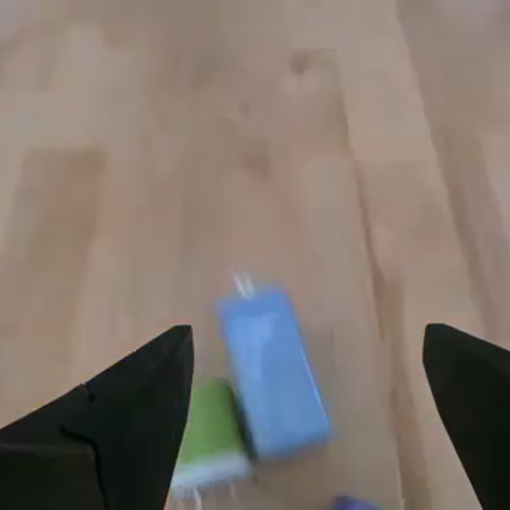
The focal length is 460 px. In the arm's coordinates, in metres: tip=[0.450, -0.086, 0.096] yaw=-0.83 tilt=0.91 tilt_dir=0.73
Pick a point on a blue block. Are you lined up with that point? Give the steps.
Blue block: pixel (286, 418)
Where the gripper would land if it went straight down: (294, 398)
Gap right in the image ≈ -0.003 m
Gap up in the image ≈ -0.007 m
Image right, in the arm's axes = (cos(yaw), sin(yaw)) = (cos(-0.83), sin(-0.83)) = (0.675, -0.738)
Image up, in the arm's axes = (-sin(yaw), cos(yaw)) = (0.738, 0.675)
Move = gap right · image right + gap up · image up = -0.003 · (0.675, -0.738) + (-0.007) · (0.738, 0.675) = (-0.007, -0.003) m
New position = tip + move = (0.450, -0.086) + (-0.007, -0.003) = (0.443, -0.089) m
Length of the move = √((-0.007)² + (-0.003)²) = 0.008 m
Lined up (within 0.02 m)? 0.008 < 0.02, so yes
